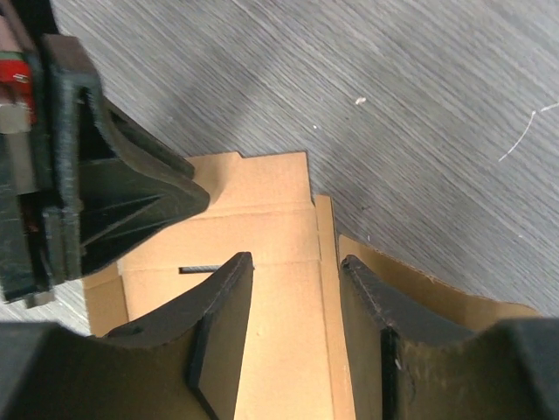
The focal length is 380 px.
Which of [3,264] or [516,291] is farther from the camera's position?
[516,291]

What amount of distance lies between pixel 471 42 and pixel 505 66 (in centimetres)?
2.1

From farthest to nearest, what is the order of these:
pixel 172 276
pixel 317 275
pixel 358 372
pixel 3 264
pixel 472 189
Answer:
pixel 172 276
pixel 317 275
pixel 472 189
pixel 3 264
pixel 358 372

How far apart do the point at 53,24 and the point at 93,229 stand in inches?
3.02

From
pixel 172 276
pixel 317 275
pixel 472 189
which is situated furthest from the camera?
pixel 172 276

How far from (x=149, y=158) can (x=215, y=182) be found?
66 mm

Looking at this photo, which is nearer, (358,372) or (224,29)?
(358,372)

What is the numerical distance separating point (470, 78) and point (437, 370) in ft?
0.603

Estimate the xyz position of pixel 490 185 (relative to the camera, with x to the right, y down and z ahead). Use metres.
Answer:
(0.112, -0.013, 0.193)

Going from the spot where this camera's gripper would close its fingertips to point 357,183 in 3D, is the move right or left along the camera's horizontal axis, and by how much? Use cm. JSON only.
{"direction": "right", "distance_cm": 3.8}

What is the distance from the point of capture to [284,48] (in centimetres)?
20.8

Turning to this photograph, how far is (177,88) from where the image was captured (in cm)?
22.6

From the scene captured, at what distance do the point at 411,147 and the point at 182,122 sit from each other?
0.133 metres

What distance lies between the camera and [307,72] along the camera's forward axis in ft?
0.680

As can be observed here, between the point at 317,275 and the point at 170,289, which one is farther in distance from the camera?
the point at 170,289

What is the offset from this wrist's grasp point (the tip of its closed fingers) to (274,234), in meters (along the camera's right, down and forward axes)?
(-0.008, -0.005, 0.076)

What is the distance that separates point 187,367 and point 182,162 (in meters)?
0.160

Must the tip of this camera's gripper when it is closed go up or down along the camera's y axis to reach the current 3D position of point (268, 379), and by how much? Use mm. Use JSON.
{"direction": "down", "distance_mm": 88}

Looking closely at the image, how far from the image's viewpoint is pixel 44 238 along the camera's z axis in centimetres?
14.3

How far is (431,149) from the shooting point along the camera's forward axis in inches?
7.78

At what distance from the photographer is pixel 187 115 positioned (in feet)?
0.746

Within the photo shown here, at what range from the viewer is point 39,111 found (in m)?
0.111

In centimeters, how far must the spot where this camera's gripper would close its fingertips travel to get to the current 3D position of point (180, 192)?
7.5

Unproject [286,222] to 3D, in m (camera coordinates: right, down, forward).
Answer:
(0.004, 0.007, 0.223)

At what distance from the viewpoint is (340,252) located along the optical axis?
0.218m

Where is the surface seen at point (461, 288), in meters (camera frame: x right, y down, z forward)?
(0.102, 0.044, 0.205)

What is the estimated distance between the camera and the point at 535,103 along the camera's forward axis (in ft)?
0.599
